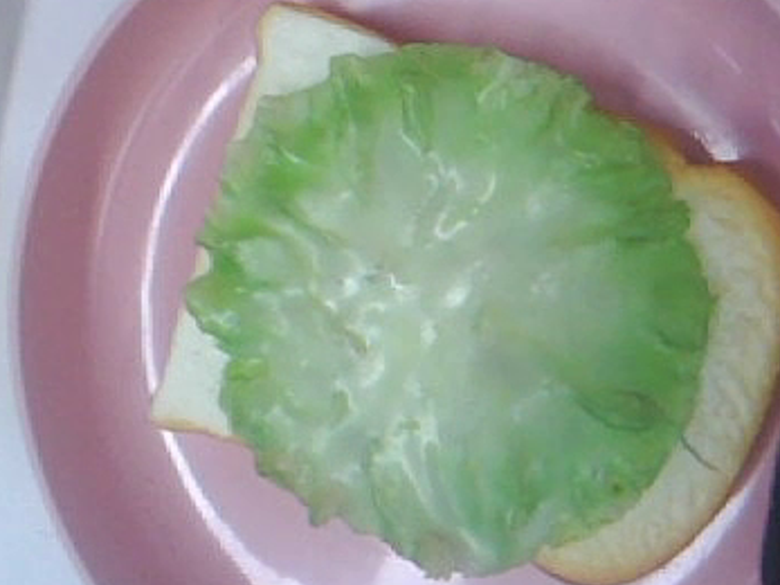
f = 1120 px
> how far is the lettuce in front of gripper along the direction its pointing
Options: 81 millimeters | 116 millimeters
116 millimeters
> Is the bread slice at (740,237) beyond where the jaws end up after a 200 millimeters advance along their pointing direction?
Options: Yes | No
No
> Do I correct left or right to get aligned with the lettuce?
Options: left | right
right
